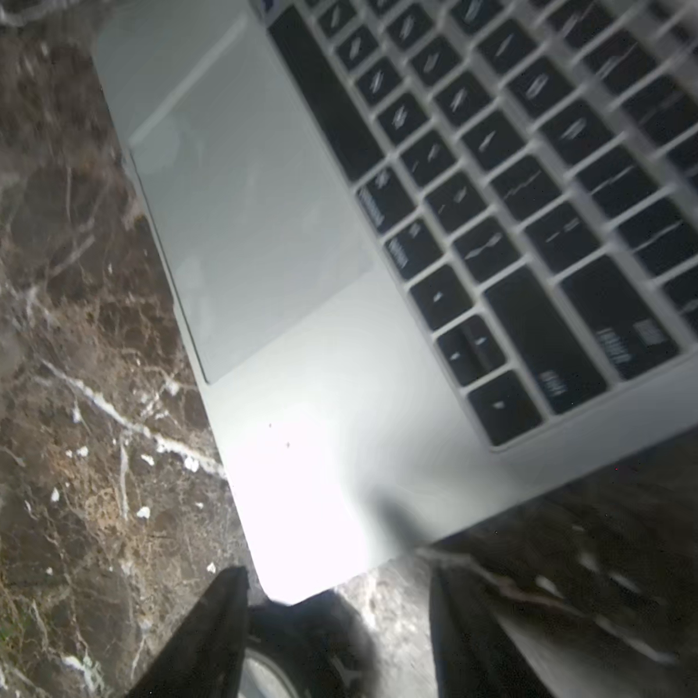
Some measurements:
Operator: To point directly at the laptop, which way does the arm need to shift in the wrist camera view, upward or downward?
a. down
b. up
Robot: b
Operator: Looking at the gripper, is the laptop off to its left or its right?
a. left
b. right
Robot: b
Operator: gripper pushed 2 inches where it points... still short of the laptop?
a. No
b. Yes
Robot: b
